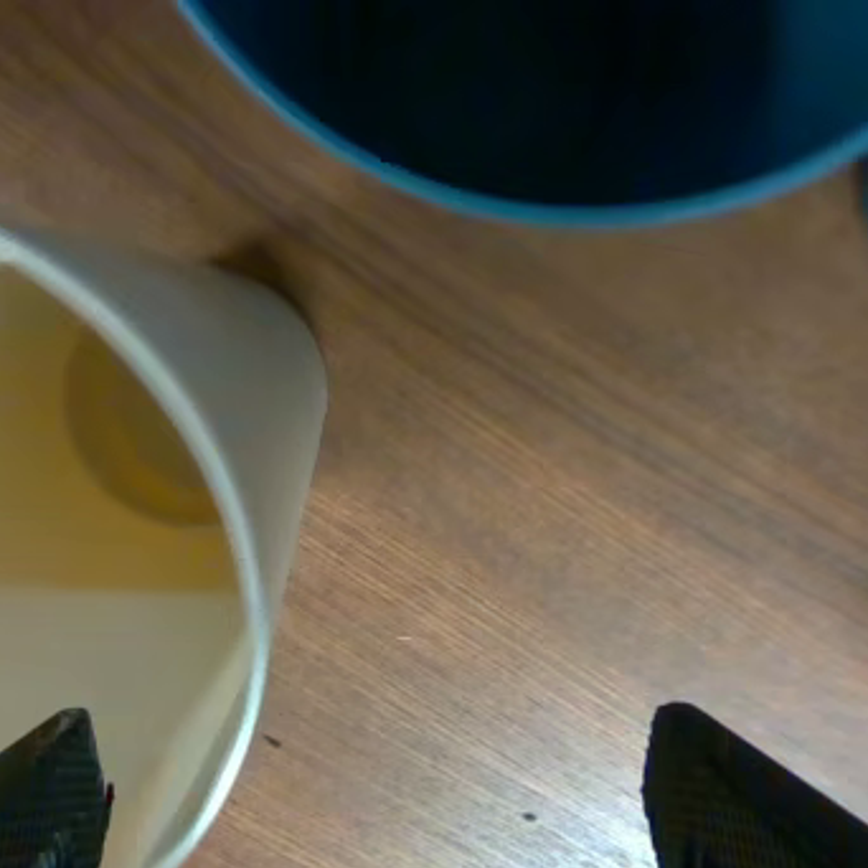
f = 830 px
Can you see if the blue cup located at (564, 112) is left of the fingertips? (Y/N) N.
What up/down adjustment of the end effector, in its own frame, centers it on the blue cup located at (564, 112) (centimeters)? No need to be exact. Up by 6 centimeters.
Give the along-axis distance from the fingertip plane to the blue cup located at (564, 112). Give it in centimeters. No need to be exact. 18 centimeters.
